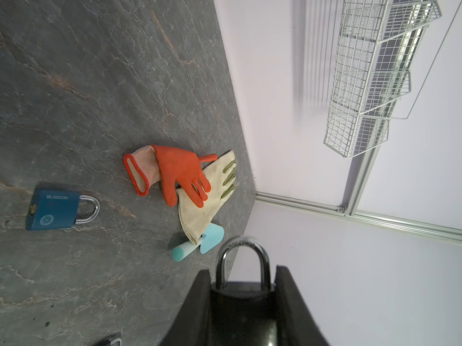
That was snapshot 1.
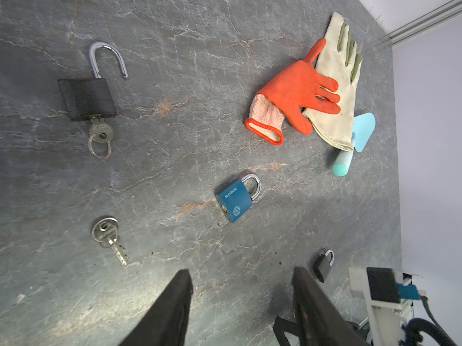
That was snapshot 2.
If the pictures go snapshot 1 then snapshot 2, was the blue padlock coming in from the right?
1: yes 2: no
2
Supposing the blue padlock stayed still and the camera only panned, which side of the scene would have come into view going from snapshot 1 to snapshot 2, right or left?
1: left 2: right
1
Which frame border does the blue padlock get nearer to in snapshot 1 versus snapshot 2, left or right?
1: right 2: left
2
